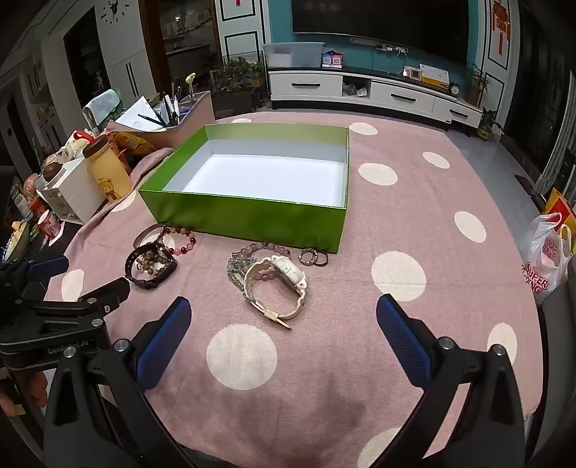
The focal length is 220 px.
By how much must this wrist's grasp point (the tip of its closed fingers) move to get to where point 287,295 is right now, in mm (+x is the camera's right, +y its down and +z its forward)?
(1, 31, 105)

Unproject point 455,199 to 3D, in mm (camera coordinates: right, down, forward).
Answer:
(314, -62, 317)

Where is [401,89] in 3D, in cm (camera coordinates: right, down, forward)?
(97.4, -120.3, 137.2)

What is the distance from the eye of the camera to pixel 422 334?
0.070 m

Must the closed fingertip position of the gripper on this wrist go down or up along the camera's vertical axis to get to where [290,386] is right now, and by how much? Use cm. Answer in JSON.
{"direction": "down", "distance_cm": 10.6}

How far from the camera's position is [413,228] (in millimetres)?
282

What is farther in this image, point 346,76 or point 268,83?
point 268,83

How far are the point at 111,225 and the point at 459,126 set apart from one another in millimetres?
2727

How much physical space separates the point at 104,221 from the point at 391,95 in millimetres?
2024

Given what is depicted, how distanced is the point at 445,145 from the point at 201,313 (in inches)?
26.20

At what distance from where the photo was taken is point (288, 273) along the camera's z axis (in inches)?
8.24

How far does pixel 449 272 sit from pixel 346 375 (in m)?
0.188

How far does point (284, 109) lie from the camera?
1737 millimetres

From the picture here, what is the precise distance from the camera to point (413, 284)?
9.00 inches

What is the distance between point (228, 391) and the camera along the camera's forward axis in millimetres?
169

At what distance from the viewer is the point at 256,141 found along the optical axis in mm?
392

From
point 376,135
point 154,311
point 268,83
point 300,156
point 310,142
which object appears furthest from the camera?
point 268,83

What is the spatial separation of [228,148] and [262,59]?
1873 mm

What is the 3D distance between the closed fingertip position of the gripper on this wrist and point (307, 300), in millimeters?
109

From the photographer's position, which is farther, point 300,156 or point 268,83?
point 268,83

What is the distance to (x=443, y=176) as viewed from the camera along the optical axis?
36.2 centimetres

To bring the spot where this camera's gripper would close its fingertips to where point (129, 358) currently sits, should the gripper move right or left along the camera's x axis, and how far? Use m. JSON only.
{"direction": "left", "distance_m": 0.057}

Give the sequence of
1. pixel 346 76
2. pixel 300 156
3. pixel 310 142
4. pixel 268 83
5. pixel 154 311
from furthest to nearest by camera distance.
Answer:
pixel 268 83
pixel 346 76
pixel 300 156
pixel 310 142
pixel 154 311

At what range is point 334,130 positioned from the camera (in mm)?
339

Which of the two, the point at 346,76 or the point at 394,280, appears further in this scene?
the point at 346,76

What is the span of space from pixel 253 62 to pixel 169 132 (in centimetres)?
174.2

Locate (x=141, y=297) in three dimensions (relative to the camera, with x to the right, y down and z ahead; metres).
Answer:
(-0.187, 0.083, 0.236)
